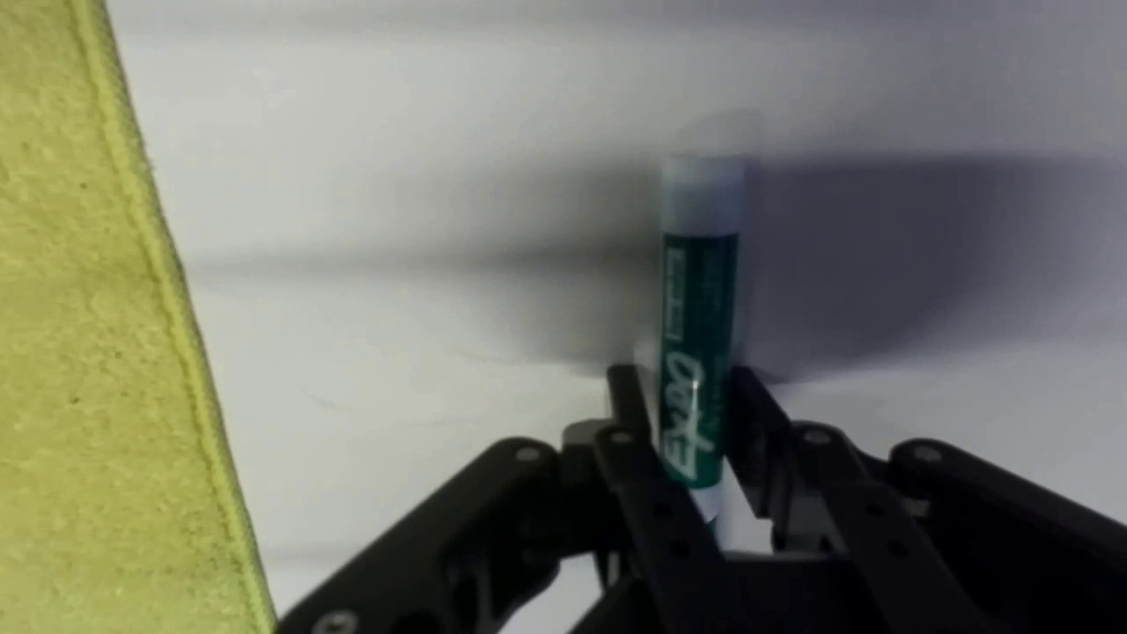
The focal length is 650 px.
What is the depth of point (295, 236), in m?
0.163
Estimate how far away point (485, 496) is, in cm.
10.7
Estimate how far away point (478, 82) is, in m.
0.150
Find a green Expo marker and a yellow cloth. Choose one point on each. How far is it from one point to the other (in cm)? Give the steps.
Green Expo marker: at (700, 299), depth ≈ 15.4 cm
Yellow cloth: at (96, 353), depth ≈ 17.5 cm
Difference across the image ≈ 16.0 cm
Depth difference = 17.5 - 15.4 = 2.1 cm
Straight-line distance = sqrt(difference across the image^2 + depth difference^2) = sqrt(16.0^2 + 2.1^2) = 16.1 cm
